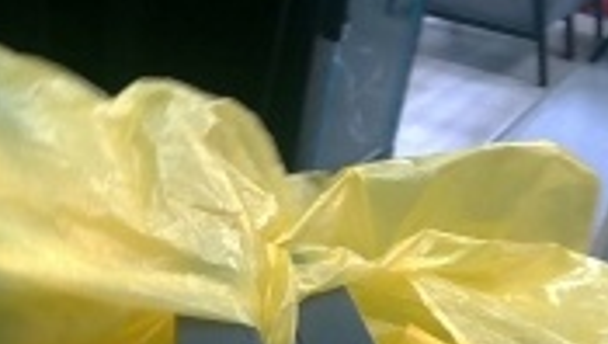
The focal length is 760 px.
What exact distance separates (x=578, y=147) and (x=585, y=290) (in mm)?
2674

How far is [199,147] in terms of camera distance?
116 millimetres

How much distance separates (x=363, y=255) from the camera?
0.125 meters

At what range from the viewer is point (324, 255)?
0.379ft

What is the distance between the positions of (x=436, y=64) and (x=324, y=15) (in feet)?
6.044

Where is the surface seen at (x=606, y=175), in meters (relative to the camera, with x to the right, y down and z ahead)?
(0.908, 0.021, 2.480)

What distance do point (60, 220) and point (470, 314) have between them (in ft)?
0.191

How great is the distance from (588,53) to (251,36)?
2561mm

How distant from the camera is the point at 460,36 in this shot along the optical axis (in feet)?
12.295

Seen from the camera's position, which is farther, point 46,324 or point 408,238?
point 408,238

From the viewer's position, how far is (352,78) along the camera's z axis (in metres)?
1.778

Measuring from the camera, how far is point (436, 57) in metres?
3.400

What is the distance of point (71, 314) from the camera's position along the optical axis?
89mm

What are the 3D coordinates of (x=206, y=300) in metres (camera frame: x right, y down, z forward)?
(-0.012, 0.016, 0.091)

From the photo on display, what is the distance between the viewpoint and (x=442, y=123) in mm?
2698

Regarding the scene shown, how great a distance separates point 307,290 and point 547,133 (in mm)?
2759

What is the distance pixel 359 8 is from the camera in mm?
1697

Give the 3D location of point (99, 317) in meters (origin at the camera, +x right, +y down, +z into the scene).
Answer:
(-0.025, 0.018, 0.090)

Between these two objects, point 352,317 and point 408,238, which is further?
point 408,238

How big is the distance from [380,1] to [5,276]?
1753 mm
